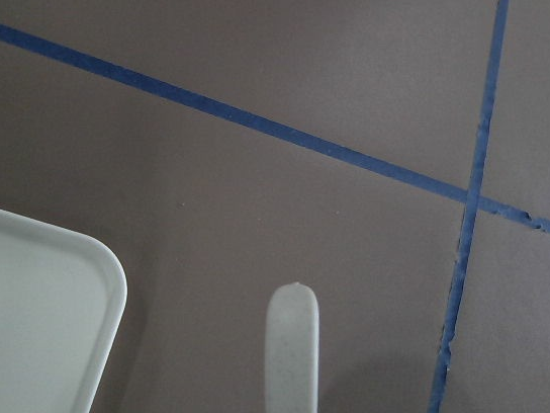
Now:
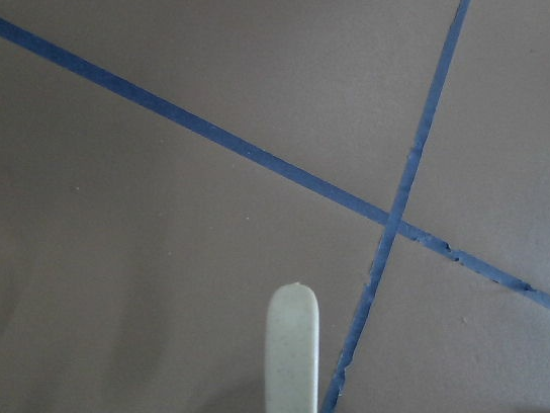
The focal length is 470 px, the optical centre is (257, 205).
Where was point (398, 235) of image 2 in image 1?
[479, 210]
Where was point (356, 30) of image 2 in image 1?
[410, 22]
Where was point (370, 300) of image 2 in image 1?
[462, 275]
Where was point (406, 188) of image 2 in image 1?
[480, 164]
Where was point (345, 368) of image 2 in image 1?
[449, 344]
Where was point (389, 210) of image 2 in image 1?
[467, 187]
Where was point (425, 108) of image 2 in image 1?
[486, 86]
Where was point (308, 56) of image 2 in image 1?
[370, 52]
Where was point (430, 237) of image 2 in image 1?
[509, 209]
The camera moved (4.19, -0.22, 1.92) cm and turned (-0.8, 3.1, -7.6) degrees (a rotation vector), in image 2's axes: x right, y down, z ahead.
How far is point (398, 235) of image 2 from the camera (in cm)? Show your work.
Same point in image 1: (479, 210)
Lens distortion: small
With the camera's turn undone = (479, 210) rotated by (0.8, -3.1, 7.6) degrees = (447, 230)
Parallax in x = 447 - 398 = 49 px
Pixels from centre = 447 - 257 = 190 px
Depth = (focal length * move right - pixels from centre * move ahead) / parallax = (470 * 4.19 - 190 * 1.92) / 49 = (1969.3 - 364.8) / 49 = 1604.5 / 49 = 32.7 cm
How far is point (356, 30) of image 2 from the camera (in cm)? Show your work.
Same point in image 1: (410, 22)
Lens distortion: small
With the camera's turn undone = (410, 22) rotated by (0.8, -3.1, 7.6) degrees = (406, 38)
Parallax in x = 406 - 356 = 50 px
Pixels from centre = 406 - 257 = 149 px
Depth = (focal length * move right - pixels from centre * move ahead) / parallax = (470 * 4.19 - 149 * 1.92) / 50 = (1969.3 - 286.08) / 50 = 1683.22 / 50 = 33.7 cm
